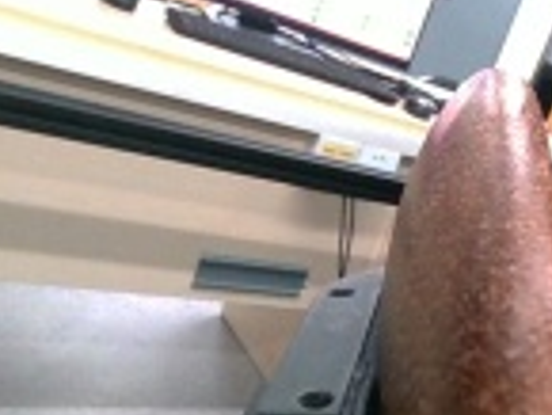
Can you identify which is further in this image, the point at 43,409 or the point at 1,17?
the point at 43,409

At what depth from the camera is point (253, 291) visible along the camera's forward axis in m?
1.57

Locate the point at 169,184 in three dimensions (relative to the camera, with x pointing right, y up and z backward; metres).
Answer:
(-0.162, 0.034, -1.416)

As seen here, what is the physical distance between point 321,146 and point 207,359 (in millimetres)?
788

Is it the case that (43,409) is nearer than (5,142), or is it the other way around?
(5,142)

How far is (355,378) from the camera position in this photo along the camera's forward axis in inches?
3.52

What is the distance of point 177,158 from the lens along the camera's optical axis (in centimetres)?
104.1

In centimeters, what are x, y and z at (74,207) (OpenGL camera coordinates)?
(-29.9, -0.4, -138.7)

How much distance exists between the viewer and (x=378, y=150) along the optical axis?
1447 millimetres

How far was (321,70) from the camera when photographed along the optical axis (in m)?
1.59

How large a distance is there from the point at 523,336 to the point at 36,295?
2.06 meters

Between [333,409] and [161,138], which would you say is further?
[161,138]

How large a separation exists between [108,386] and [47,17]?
2.677 feet

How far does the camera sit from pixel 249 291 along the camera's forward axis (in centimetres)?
156.9

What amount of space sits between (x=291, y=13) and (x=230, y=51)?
247mm

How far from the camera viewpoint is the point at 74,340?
191.0 cm

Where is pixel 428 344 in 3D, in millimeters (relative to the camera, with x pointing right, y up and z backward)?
(14, -13, -77)

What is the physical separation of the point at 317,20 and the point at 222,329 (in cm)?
83.5

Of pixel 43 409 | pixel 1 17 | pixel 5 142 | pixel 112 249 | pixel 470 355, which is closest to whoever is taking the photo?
pixel 470 355

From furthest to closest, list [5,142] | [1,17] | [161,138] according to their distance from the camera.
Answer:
[5,142] → [1,17] → [161,138]

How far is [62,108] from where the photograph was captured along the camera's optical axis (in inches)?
38.64

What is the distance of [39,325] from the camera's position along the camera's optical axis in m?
1.93

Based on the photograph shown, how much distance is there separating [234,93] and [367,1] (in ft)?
1.83
